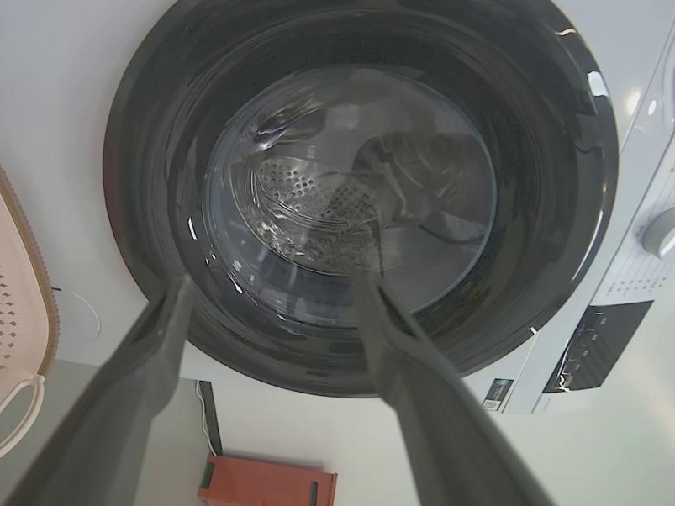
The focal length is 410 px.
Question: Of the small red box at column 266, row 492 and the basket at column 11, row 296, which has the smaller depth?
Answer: the basket

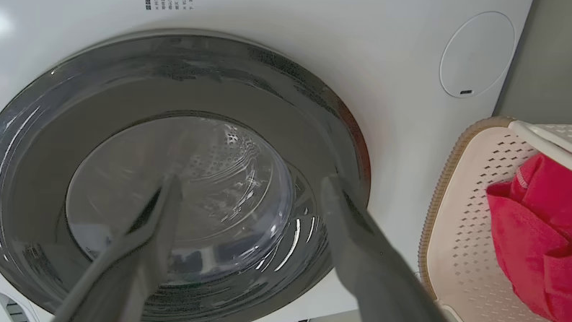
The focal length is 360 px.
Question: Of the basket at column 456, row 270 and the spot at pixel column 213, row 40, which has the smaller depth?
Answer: the spot at pixel column 213, row 40

